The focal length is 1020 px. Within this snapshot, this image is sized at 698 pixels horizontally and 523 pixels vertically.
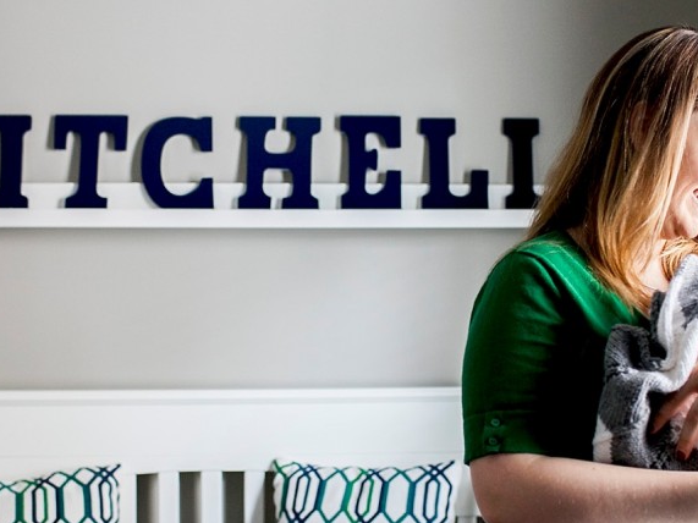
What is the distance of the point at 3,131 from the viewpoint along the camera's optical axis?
2.22m

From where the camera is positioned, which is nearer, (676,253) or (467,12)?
(676,253)

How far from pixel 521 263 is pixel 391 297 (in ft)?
4.48

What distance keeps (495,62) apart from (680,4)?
432mm

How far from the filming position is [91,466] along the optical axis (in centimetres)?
218

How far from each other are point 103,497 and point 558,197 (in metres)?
1.42

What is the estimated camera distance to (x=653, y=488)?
2.76 feet

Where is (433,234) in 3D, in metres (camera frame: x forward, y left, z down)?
(2.27, -0.19, -0.06)

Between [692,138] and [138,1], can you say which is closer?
[692,138]

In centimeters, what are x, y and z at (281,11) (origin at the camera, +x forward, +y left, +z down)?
(224, 15, -55)

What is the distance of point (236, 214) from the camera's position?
217 cm

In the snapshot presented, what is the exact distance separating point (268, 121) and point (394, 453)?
0.77 metres

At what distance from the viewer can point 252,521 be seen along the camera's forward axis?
219cm

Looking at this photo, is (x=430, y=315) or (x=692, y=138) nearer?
(x=692, y=138)

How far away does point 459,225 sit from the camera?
218cm

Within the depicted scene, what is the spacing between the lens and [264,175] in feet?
7.33

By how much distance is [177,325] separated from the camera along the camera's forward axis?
2259 mm

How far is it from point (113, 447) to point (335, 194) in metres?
0.72

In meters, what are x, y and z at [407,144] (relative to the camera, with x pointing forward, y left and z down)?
(2.25, -0.13, -0.26)

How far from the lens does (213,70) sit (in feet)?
7.34

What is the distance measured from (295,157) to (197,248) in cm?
30
